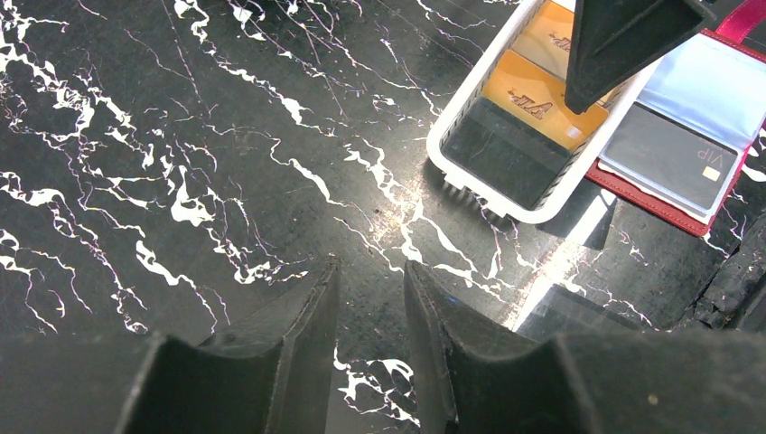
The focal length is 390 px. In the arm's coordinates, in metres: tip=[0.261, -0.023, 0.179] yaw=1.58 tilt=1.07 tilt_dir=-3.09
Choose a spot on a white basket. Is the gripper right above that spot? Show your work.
White basket: pixel (501, 205)
Going straight down, the gripper lands at: (386, 282)
Error right in the picture: about 0.082 m
Error up in the picture: about 0.051 m
Picture right, in the arm's axes = (cos(yaw), sin(yaw)) = (cos(1.58), sin(1.58)) = (-0.009, 1.000)
Picture up, in the arm's axes = (-sin(yaw), cos(yaw)) = (-1.000, -0.009)
Move = error right * picture right + error up * picture up = 0.082 * (-0.009, 1.000) + 0.051 * (-1.000, -0.009) = (-0.052, 0.082) m
Goal = tip + move = (0.261, -0.023) + (-0.052, 0.082) = (0.209, 0.059) m
Length of the move = sqrt((-0.052)^2 + 0.082^2) = 0.097 m
Lined up (within 0.02 m)? 0.097 >= 0.02, so no
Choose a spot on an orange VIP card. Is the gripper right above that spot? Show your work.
Orange VIP card: pixel (522, 88)
Going straight down, the gripper lands at: (386, 282)
Error right in the picture: about 0.108 m
Error up in the picture: about 0.151 m
Picture right, in the arm's axes = (cos(yaw), sin(yaw)) = (cos(1.58), sin(1.58)) = (-0.009, 1.000)
Picture up, in the arm's axes = (-sin(yaw), cos(yaw)) = (-1.000, -0.009)
Move = error right * picture right + error up * picture up = 0.108 * (-0.009, 1.000) + 0.151 * (-1.000, -0.009) = (-0.152, 0.107) m
Goal = tip + move = (0.261, -0.023) + (-0.152, 0.107) = (0.109, 0.084) m
Length of the move = sqrt((-0.152)^2 + 0.107^2) = 0.186 m
Lined up (within 0.02 m)? 0.186 >= 0.02, so no
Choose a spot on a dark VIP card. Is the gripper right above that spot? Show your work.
Dark VIP card: pixel (668, 157)
Going straight down, the gripper lands at: (386, 282)
Error right in the picture: about 0.219 m
Error up in the picture: about 0.094 m
Picture right, in the arm's axes = (cos(yaw), sin(yaw)) = (cos(1.58), sin(1.58)) = (-0.009, 1.000)
Picture up, in the arm's axes = (-sin(yaw), cos(yaw)) = (-1.000, -0.009)
Move = error right * picture right + error up * picture up = 0.219 * (-0.009, 1.000) + 0.094 * (-1.000, -0.009) = (-0.096, 0.218) m
Goal = tip + move = (0.261, -0.023) + (-0.096, 0.218) = (0.165, 0.195) m
Length of the move = sqrt((-0.096)^2 + 0.218^2) = 0.238 m
Lined up (within 0.02 m)? 0.238 >= 0.02, so no
